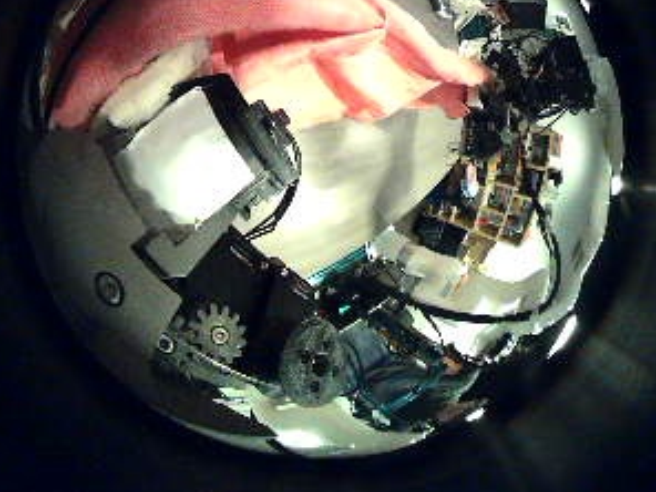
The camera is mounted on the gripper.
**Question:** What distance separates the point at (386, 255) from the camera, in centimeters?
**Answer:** 60.3 cm.

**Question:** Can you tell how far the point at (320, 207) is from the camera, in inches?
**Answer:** 12.7 in.

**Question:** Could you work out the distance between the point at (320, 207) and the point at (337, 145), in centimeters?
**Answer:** 12.4 cm.

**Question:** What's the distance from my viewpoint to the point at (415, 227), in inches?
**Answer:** 94.4 in.

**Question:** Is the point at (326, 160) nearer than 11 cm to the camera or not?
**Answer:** No.

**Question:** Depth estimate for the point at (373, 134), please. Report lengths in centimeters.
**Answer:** 28.6 cm.

